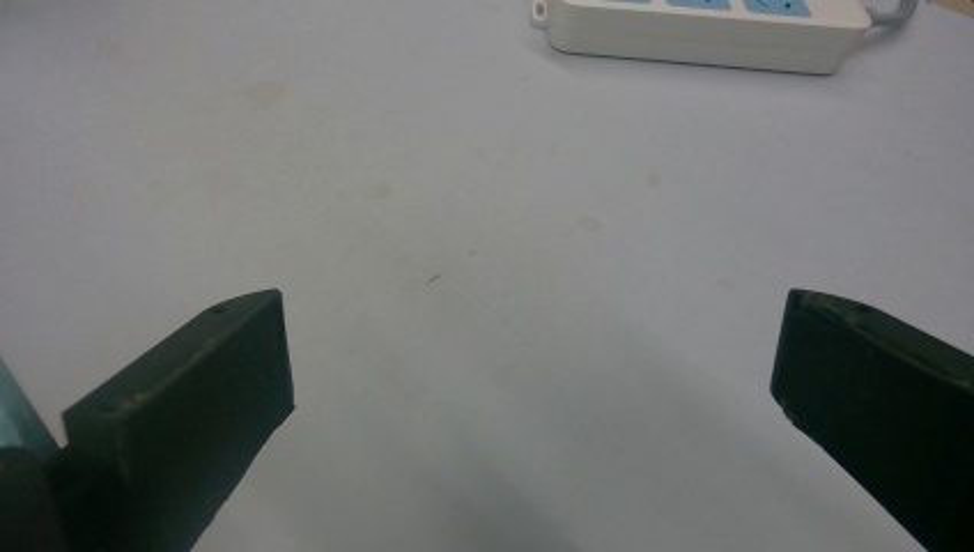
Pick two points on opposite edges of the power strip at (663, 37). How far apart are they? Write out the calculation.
Actual size ≈ 16.6 cm
Edge pixels: (547, 37), (867, 37)
Size in the image = 867 - 547 = 320 px
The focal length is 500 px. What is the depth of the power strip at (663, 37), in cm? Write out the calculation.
Distance = focal length × actual size / size in the image = 500 × 16.6 / 320 = 25.9 cm
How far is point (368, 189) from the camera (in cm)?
21.3
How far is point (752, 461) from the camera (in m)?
0.16
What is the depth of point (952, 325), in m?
0.19
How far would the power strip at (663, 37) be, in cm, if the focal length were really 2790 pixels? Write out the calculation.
Distance = focal length × actual size / size in the image = 2790 × 16.6 / 320 = 144.7 cm
